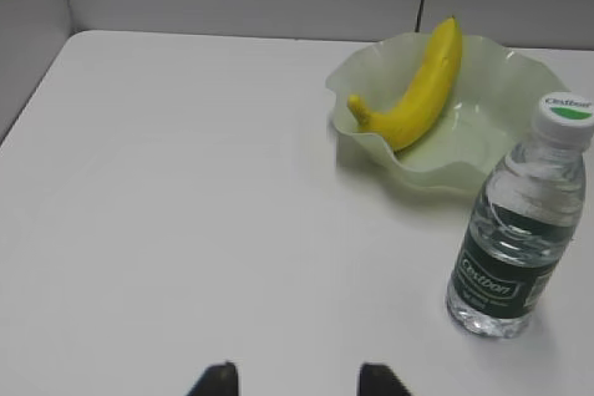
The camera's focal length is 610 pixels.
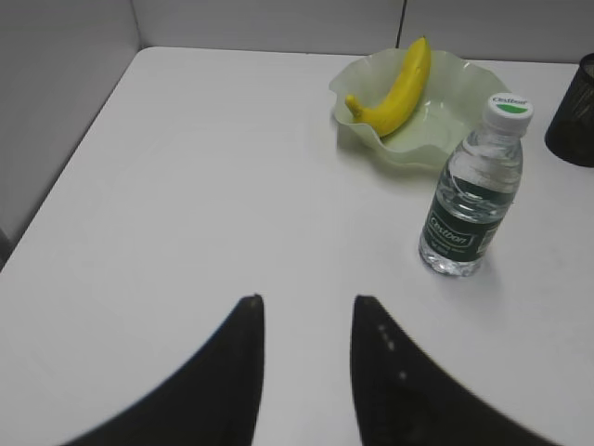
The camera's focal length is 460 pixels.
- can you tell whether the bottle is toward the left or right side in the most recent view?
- Right.
